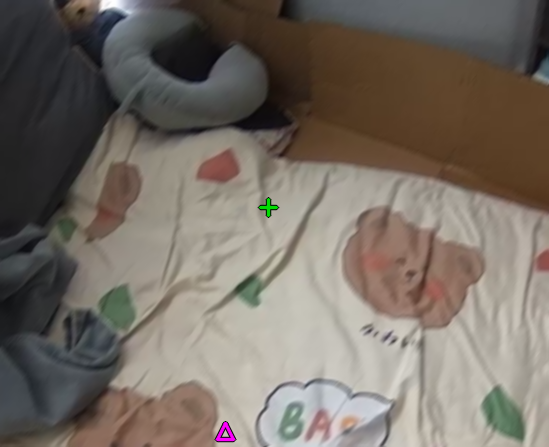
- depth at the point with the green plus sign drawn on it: 0.807 metres
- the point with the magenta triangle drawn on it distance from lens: 0.545 metres
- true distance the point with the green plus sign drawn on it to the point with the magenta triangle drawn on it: 0.370 metres
